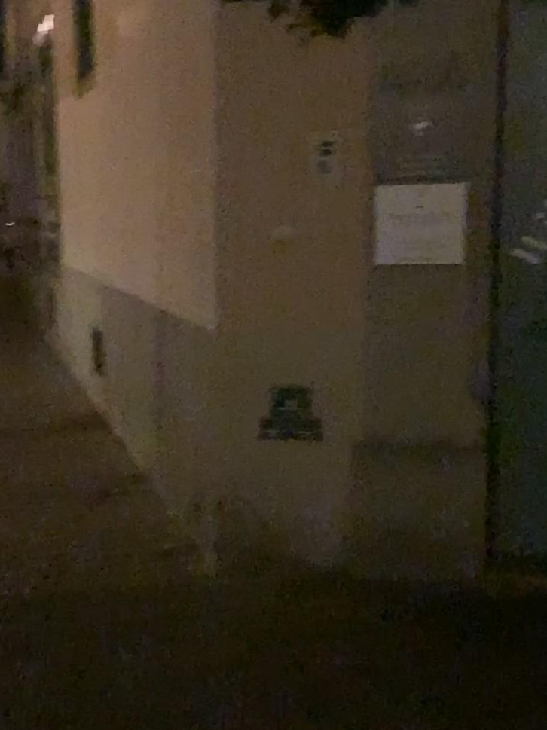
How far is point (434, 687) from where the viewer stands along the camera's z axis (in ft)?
11.2

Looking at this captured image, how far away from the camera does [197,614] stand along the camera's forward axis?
4044mm

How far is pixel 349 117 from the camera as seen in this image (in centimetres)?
441

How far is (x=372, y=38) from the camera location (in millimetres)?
4232

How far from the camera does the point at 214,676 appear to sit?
11.6 ft

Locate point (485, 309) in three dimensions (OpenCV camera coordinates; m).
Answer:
(0.73, -0.19, 4.23)

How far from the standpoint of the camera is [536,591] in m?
4.16

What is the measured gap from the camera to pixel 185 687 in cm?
346

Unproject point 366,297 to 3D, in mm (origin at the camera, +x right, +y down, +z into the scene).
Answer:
(332, -238, 4338)

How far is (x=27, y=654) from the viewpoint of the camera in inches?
147

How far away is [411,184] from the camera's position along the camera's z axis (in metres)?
4.21

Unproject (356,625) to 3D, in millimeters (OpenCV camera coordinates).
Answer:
(266, 844, 3898)
